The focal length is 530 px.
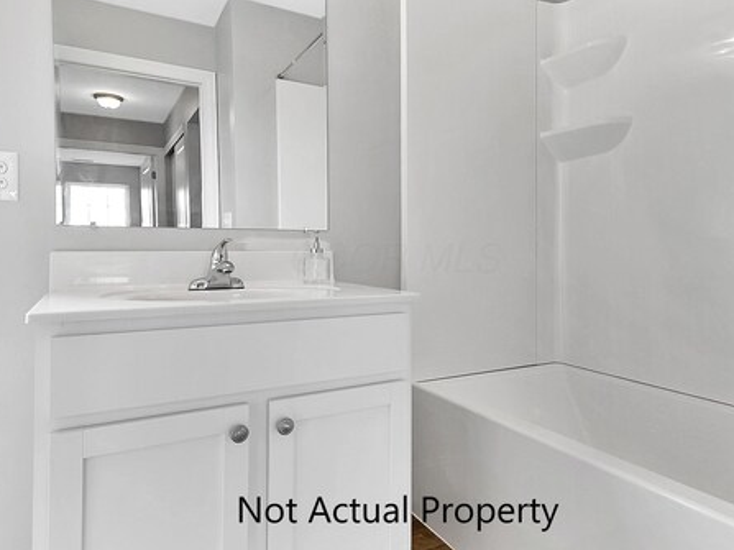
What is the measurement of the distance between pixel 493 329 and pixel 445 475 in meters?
0.63

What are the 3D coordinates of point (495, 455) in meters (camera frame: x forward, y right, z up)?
(1.50, 0.37, -0.51)

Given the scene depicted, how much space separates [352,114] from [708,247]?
130cm

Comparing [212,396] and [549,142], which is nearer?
[212,396]

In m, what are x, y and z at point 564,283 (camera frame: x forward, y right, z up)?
(2.26, 0.86, -0.03)

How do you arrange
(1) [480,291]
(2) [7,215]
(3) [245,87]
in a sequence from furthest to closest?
1. (1) [480,291]
2. (3) [245,87]
3. (2) [7,215]

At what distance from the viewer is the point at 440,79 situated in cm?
194

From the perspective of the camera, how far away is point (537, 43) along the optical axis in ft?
7.14

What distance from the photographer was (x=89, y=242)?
4.92 feet

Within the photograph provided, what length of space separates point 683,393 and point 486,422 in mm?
817

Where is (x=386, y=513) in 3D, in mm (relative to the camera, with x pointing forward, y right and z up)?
(1325, 51, -586)

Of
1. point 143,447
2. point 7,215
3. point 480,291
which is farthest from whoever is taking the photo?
point 480,291

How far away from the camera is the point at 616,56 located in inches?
73.3

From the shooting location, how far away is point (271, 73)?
67.2 inches

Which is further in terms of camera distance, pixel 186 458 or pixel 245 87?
pixel 245 87

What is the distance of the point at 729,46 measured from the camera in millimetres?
1631

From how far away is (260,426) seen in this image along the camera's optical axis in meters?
1.18

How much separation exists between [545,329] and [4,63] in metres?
2.06

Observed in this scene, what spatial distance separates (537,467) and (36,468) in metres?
1.10

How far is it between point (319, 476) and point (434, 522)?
2.48 ft

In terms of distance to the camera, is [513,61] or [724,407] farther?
[513,61]

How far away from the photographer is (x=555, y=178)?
7.38ft

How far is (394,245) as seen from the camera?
1.95 metres
